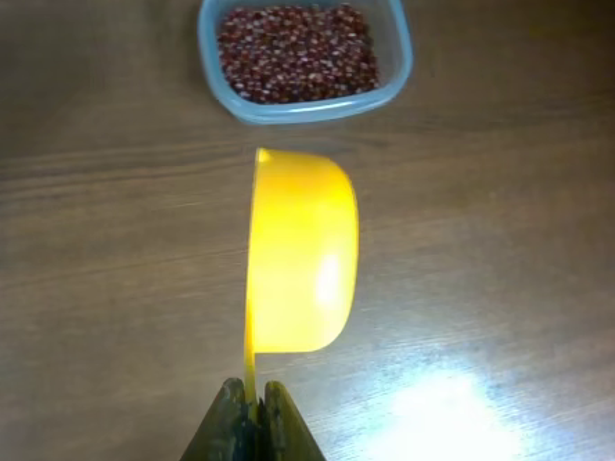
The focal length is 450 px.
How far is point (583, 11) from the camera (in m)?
0.469
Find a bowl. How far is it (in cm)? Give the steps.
Pixel: (295, 114)
Endpoints: (201, 56), (412, 56)
Apparent size = 412 - 201 = 211 px
Real size ≈ 16.4 cm
Distance from the camera = focal length · real size / apparent size = 450 · 16.4 / 211 = 35.0 cm
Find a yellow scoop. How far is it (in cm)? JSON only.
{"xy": [305, 215], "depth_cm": 10.7}
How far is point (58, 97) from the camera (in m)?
0.384
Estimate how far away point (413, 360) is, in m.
0.404
